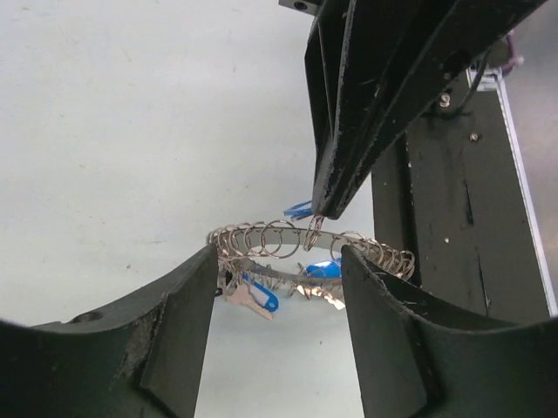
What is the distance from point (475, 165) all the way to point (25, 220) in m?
0.491

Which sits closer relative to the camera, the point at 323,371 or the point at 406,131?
the point at 323,371

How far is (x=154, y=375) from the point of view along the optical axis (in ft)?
0.249

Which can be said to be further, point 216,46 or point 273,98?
point 216,46

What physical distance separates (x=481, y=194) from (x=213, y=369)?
0.325 metres

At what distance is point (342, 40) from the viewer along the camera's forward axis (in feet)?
0.445

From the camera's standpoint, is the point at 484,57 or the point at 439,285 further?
the point at 484,57

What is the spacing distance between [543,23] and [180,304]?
0.586 meters

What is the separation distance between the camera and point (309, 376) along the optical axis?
1.000 ft

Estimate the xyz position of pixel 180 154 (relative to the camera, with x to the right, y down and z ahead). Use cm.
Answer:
(-11.5, -6.5, 38.5)

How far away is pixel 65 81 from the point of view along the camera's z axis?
42.1cm

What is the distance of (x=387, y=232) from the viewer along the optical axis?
0.357 metres

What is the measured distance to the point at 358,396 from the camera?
30.0 centimetres

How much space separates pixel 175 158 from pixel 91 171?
94 mm

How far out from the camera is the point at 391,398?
82 millimetres

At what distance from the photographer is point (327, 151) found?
14.4cm

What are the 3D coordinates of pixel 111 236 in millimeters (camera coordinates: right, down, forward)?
(-177, 26, 351)

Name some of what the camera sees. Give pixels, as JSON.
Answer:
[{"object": "keyring", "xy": [283, 276]}]
